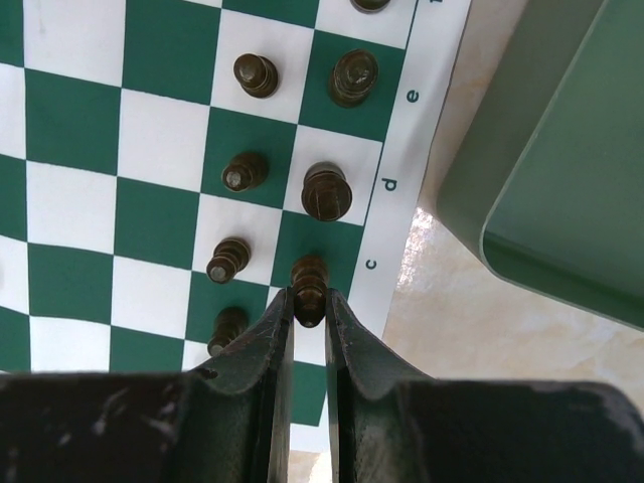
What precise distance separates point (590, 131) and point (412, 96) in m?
0.077

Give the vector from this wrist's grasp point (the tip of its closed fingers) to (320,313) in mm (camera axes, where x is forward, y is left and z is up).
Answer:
(-8, -3, -4)

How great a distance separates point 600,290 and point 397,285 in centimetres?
9.0

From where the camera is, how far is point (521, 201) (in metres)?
0.173

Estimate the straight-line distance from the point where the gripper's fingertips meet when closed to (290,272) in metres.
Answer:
0.037

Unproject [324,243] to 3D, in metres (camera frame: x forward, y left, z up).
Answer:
(0.179, -0.001, 0.001)

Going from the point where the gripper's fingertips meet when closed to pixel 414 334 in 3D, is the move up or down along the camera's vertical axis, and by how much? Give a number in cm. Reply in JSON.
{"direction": "down", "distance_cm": 2.4}

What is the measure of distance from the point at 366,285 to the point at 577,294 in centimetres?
8.4

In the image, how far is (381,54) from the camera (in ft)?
0.513

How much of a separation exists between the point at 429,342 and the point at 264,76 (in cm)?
14.2

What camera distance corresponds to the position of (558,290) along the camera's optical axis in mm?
135

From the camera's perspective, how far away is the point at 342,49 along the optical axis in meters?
0.156

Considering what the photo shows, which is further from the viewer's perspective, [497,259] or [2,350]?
[2,350]

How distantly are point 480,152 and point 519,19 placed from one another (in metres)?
0.061

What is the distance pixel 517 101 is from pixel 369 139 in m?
0.059

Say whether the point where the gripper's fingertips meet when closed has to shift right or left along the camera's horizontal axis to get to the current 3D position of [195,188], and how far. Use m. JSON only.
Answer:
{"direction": "left", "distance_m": 0.052}

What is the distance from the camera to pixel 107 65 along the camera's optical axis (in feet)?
0.519

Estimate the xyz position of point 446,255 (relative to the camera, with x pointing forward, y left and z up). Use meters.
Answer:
(0.181, -0.057, -0.005)

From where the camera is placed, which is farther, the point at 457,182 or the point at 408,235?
the point at 408,235

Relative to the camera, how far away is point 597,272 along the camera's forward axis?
7.14 inches

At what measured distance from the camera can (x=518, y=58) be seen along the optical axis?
137 millimetres

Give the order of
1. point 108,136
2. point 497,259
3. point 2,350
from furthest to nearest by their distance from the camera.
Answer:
point 2,350, point 108,136, point 497,259

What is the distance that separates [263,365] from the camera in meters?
0.079

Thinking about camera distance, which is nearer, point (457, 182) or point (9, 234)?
point (457, 182)

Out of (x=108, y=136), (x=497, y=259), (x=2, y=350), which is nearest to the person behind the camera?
(x=497, y=259)

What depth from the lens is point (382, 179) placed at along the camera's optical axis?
6.70 inches

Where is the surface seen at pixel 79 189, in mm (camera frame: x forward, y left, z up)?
(172, 107, 24)
